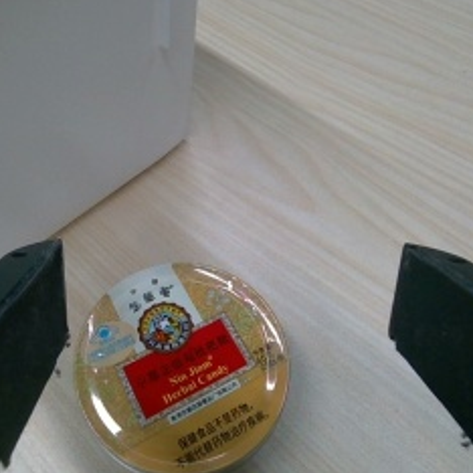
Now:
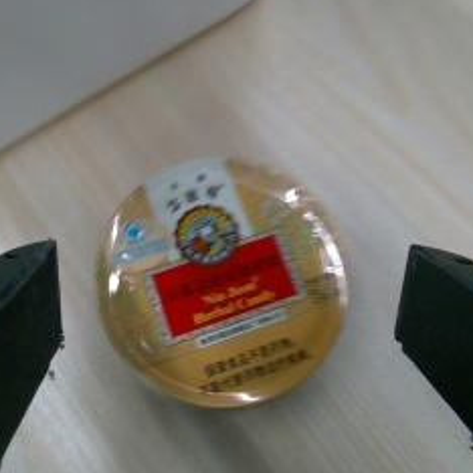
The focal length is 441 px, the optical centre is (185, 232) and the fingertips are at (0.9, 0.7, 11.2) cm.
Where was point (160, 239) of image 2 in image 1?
[127, 336]
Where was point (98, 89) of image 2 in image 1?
[62, 224]
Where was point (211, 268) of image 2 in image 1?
[172, 354]
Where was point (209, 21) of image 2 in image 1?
[147, 163]
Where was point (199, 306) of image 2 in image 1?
[166, 387]
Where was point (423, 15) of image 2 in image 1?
[312, 138]
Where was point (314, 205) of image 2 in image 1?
[248, 289]
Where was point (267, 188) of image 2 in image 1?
[210, 282]
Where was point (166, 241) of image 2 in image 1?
[132, 337]
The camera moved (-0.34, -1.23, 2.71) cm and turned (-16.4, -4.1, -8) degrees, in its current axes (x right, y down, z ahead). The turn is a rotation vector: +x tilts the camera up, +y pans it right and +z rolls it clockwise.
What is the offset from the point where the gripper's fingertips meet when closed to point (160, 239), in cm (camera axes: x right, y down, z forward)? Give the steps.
In image 1: (127, 336)
Lens distortion: small
Without the rotation = (127, 336) rotated by (16.4, 4.1, 8) degrees = (155, 201)
Disparity in y = 201 - 239 = -38 px
Pixels from centre = 201 - 232 = -31 px
Depth = (focal length * move down - pixels from centre * move ahead) / disparity = (441 * (-1.23) - (-31) * 2.71) / (-38) = (-542.43 - (-84.01)) / (-38) = -458.42 / (-38) = 12.1 cm
Right of the camera = (x - centre x) * depth / focal length = (160 - 185) * 12.1 / 441 = -0.7 cm
Down from the camera = (y - centre y) * depth / focal length = (239 - 232) * 12.1 / 441 = 0.2 cm
From the fingertips = (right, down, depth) - fingertips = (-0.7, 0.2, 12.1) - (0.9, 0.7, 11.2) = (-1.6, -0.5, 0.9) cm
If I closed now, would that point be between the fingertips? maybe
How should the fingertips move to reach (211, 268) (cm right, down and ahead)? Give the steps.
In image 1: (172, 354)
Lens distortion: small
Without the rotation = (172, 354) rotated by (16.4, 4.1, 8) degrees = (196, 224)
Disparity in y = 224 - 268 = -44 px
Pixels from centre = 224 - 232 = -8 px
Depth = (focal length * move down - pixels from centre * move ahead) / disparity = (441 * (-1.23) - (-8) * 2.71) / (-44) = (-542.43 - (-21.68)) / (-44) = -520.75 / (-44) = 11.8 cm
Right of the camera = (x - centre x) * depth / focal length = (211 - 185) * 11.8 / 441 = 0.7 cm
Down from the camera = (y - centre y) * depth / focal length = (268 - 232) * 11.8 / 441 = 1.0 cm
From the fingertips = (right, down, depth) - fingertips = (0.7, 1.0, 11.8) - (0.9, 0.7, 11.2) = (-0.2, 0.3, 0.6) cm
If I closed now, would that point be between the fingertips? yes
